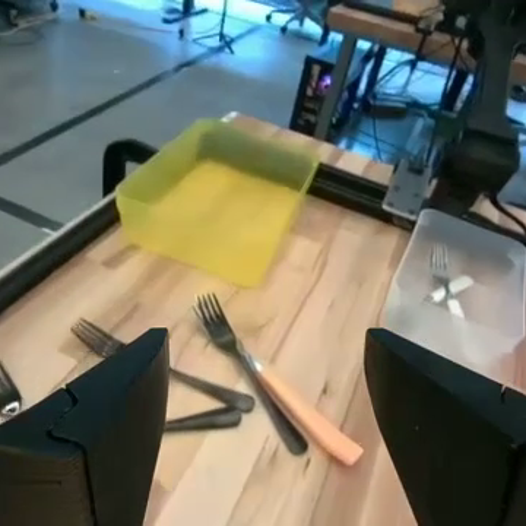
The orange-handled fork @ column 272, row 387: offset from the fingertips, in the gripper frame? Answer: 1.2 inches to the right, 7.3 inches down, 10.2 inches forward
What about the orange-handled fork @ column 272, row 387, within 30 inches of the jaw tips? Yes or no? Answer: yes
